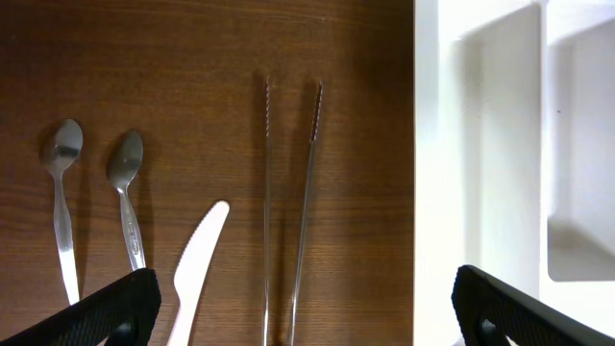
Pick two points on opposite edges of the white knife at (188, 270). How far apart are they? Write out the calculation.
True size ≈ 2.2 cm
Endpoints: (177, 267), (205, 276)
Size in pixels = √((205 − 177)² + (276 − 267)²) = 29 px
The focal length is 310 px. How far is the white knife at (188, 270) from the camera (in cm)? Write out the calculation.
Depth = focal length × true size / size in pixels = 310 × 2.2 / 29 = 23.5 cm
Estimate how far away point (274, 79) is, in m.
0.24
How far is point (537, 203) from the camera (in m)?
0.21
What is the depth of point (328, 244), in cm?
24.7
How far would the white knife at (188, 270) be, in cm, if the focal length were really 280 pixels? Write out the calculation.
Depth = focal length × true size / size in pixels = 280 × 2.2 / 29 = 21.2 cm
